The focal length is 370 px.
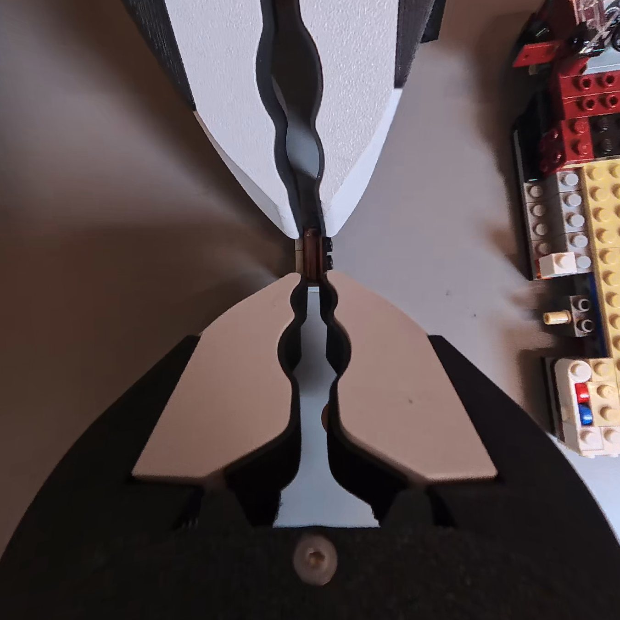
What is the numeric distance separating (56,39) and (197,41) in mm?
138

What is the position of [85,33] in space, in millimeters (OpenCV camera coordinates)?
(-112, -139, 183)

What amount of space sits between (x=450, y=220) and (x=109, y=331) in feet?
0.538

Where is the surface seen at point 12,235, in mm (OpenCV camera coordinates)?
(-145, -37, 183)

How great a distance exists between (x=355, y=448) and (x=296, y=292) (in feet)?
0.186

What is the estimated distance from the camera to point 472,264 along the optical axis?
0.159 m

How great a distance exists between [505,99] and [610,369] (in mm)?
120

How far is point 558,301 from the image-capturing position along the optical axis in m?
0.154

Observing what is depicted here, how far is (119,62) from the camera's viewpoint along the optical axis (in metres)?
0.180

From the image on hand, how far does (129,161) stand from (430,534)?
0.193 metres

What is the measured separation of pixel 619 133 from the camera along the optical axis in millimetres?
131

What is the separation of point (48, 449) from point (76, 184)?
12.7 centimetres

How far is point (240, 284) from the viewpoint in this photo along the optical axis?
6.68 inches

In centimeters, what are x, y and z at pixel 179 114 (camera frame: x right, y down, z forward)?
(-6.3, -9.5, 17.6)

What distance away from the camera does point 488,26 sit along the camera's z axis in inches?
6.39

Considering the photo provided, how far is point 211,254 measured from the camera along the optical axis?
0.564 feet

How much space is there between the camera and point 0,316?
0.181 m

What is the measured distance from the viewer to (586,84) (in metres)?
0.133
